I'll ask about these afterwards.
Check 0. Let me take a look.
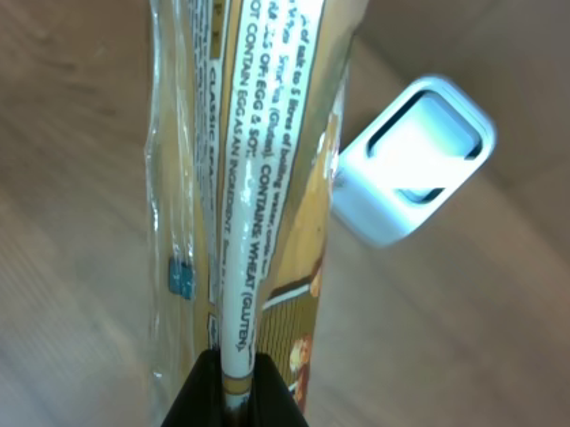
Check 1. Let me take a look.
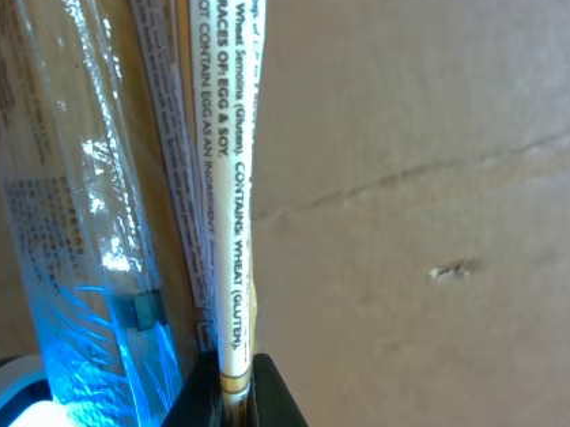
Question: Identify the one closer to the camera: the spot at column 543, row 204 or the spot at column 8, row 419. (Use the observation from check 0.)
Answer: The spot at column 8, row 419

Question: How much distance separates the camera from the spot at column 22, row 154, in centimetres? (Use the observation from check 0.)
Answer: Approximately 35.7 centimeters

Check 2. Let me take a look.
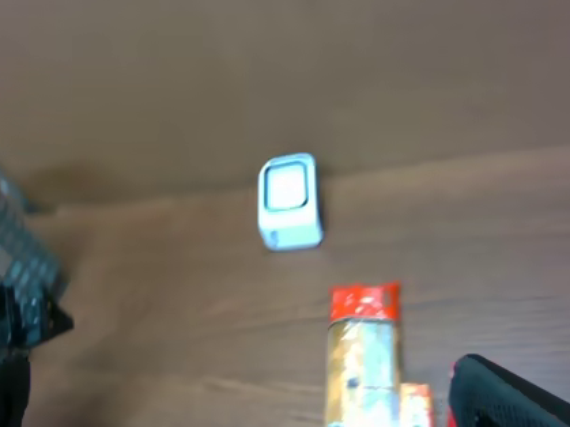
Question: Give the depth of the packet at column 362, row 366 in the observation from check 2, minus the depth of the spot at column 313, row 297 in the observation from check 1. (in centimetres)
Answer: 30.0 centimeters

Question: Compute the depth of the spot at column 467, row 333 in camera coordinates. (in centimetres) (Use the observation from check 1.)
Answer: Approximately 19.9 centimeters

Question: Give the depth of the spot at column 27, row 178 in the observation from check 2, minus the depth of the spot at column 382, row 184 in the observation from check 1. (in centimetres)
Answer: 79.7 centimeters

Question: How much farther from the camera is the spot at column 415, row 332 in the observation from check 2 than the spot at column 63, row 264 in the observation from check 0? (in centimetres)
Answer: 20.0 centimeters

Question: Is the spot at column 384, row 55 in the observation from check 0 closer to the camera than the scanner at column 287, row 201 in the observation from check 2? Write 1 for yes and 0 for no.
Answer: 1

